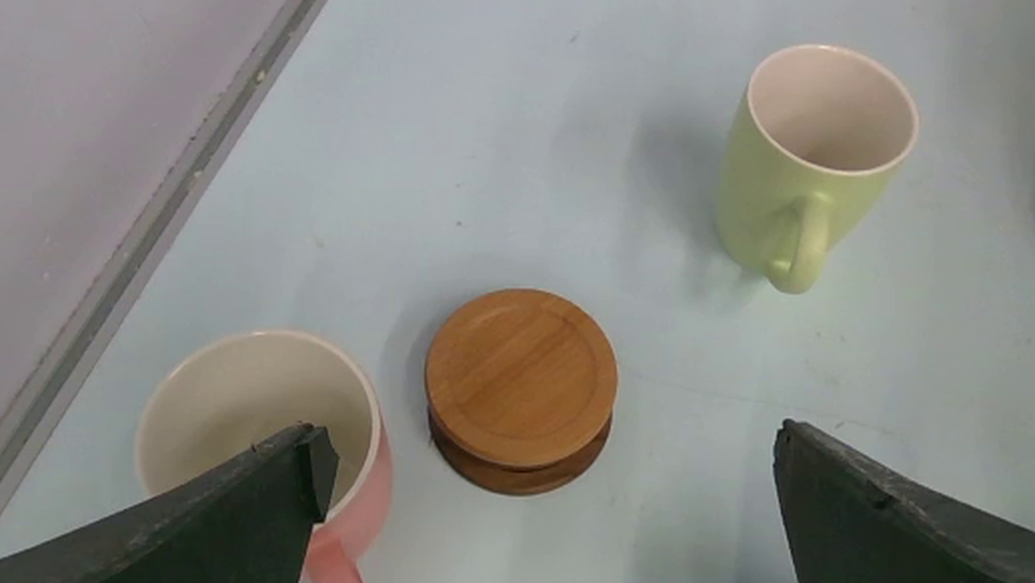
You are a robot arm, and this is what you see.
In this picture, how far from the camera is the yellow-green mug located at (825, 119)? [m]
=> 0.403 m.
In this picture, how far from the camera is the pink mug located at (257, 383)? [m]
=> 0.303 m.
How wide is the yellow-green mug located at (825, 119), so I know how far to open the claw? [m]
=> 0.076 m.
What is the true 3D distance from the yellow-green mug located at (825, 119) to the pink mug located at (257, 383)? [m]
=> 0.305 m.
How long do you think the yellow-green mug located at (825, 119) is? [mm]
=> 116 mm.
